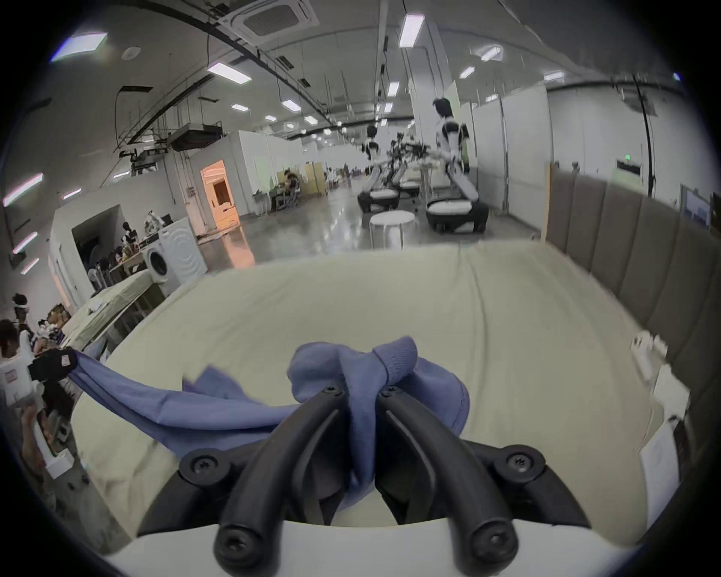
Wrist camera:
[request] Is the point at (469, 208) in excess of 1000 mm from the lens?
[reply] Yes.
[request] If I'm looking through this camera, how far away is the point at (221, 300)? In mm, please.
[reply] Approx. 720 mm.
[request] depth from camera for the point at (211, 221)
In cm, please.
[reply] Approx. 640.2 cm.
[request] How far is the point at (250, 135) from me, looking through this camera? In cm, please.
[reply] Approx. 553.7 cm.
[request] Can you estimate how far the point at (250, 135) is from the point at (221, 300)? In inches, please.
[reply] Approx. 311.9 in.
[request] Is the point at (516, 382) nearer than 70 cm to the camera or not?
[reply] Yes.
